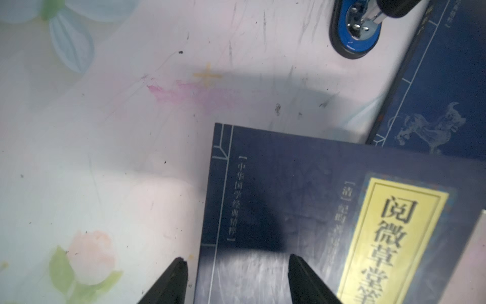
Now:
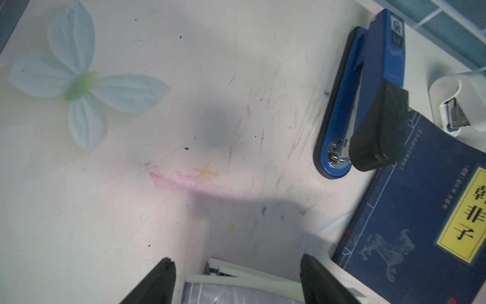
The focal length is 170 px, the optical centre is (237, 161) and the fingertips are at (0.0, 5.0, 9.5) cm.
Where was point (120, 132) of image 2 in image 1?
[108, 46]
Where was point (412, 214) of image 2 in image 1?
[464, 81]
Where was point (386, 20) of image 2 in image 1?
out of view
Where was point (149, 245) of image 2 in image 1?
[165, 161]
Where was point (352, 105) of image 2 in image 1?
out of view
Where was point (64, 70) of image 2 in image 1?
out of view
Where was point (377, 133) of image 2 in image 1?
out of view
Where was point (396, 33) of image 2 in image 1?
out of view
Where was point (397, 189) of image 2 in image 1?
[441, 53]
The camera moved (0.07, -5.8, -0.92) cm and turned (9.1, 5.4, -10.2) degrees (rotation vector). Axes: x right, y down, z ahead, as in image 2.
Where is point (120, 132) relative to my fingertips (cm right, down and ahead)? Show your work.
In image 1: (108, 46)
Lens distortion: small
With the camera's turn undone = (108, 46) rotated by (-9.1, -5.4, 10.2) degrees = (116, 55)
Parallax in y = 55 - 132 = -77 px
Pixels from centre = 55 - 161 = -106 px
Depth = (focal length * move down - pixels from centre * move ahead) / parallax = (170 * (-5.8) - (-106) * (-0.92)) / (-77) = (-986 - 97.52) / (-77) = -1083.52 / (-77) = 14.1 cm
Right of the camera = (x - centre x) * depth / focal length = (120 - 237) * 14.1 / 170 = -9.7 cm
Down from the camera = (y - centre y) * depth / focal length = (132 - 161) * 14.1 / 170 = -2.4 cm
Offset = (right, down, depth) - fingertips = (-9.7, -2.4, 14.1) - (0.0, 5.0, 9.5) = (-9.7, -7.4, 4.6) cm
Between the fingers? no
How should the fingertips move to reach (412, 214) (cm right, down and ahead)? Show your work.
In image 1: (464, 81)
Lens distortion: small, but non-square pixels can throw off triangulation
Depth by eye: about 18.3 cm
Right of the camera: about 18.9 cm
Down from the camera: about 5.2 cm
Offset = (right, down, depth) - fingertips = (18.9, 5.2, 18.3) - (0.0, 5.0, 9.5) = (18.9, 0.2, 8.8) cm
Between the fingers? no
